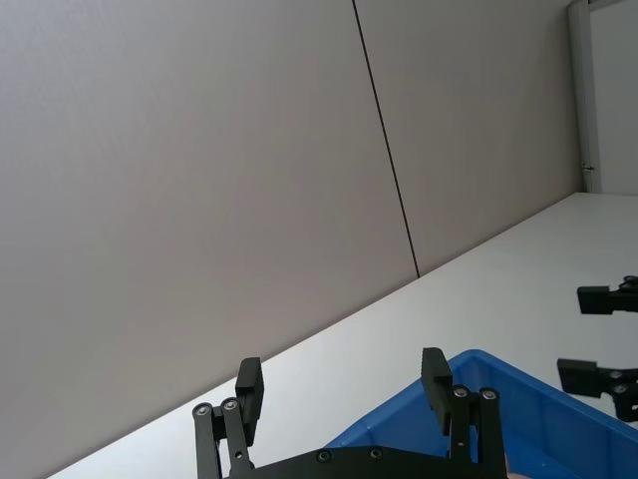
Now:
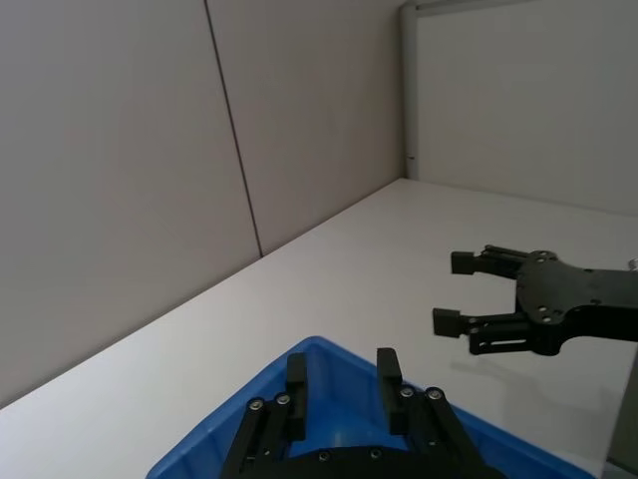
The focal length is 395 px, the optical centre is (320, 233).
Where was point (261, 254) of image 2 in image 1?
[418, 274]
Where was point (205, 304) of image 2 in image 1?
[365, 319]
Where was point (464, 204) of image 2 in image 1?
out of view
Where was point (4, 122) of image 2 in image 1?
[212, 161]
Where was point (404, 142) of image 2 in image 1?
[580, 151]
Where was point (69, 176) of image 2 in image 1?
[254, 201]
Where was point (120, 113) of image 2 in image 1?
[292, 146]
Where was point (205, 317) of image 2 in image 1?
[365, 331]
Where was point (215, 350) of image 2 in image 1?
[374, 362]
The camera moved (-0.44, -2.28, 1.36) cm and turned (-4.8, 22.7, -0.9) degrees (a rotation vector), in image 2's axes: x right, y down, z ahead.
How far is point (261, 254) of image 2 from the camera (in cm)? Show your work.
Same point in image 1: (418, 274)
Lens distortion: small
With the camera's turn undone = (418, 274) rotated by (4.8, -22.7, 0.9) degrees = (259, 240)
Parallax in y = 240 - 254 = -14 px
Pixels from centre = 240 - 233 = 7 px
Depth = (focal length * move down - pixels from centre * move ahead) / parallax = (395 * (-2.28) - 7 * 1.36) / (-14) = (-900.6 - 9.52) / (-14) = -910.12 / (-14) = 65.0 cm
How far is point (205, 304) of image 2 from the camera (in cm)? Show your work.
Same point in image 1: (365, 319)
Lens distortion: small
With the camera's turn undone = (365, 319) rotated by (4.8, -22.7, 0.9) degrees = (205, 286)
Parallax in y = 286 - 304 = -18 px
Pixels from centre = 286 - 233 = 53 px
Depth = (focal length * move down - pixels from centre * move ahead) / parallax = (395 * (-2.28) - 53 * 1.36) / (-18) = (-900.6 - 72.08) / (-18) = -972.68 / (-18) = 54.0 cm
